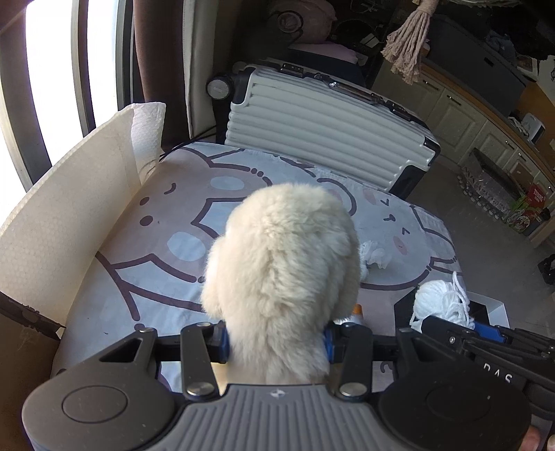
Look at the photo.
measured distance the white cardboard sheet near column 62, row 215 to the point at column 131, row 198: 18.4 centimeters
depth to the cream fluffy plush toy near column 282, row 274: 10.7 centimeters
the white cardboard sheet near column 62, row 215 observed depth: 26.5 centimeters
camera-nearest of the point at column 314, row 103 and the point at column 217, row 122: the point at column 314, row 103
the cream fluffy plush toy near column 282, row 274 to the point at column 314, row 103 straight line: 47.7 centimeters
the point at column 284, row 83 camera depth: 43.1 centimeters
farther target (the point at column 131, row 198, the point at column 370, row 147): the point at column 370, row 147
